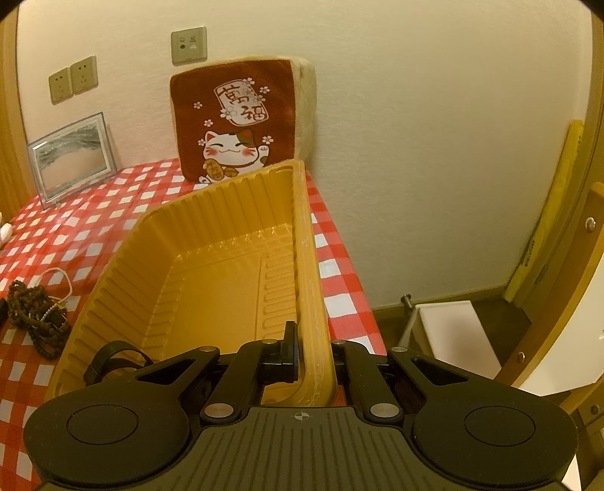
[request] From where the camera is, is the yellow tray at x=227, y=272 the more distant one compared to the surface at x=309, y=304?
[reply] yes
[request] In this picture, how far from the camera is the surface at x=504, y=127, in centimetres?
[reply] 69.6 cm
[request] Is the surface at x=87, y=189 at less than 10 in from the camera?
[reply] no
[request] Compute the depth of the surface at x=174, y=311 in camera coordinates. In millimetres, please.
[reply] 247 mm
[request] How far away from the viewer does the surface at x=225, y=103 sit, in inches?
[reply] 15.9 in
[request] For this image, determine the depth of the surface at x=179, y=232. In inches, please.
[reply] 12.0 in
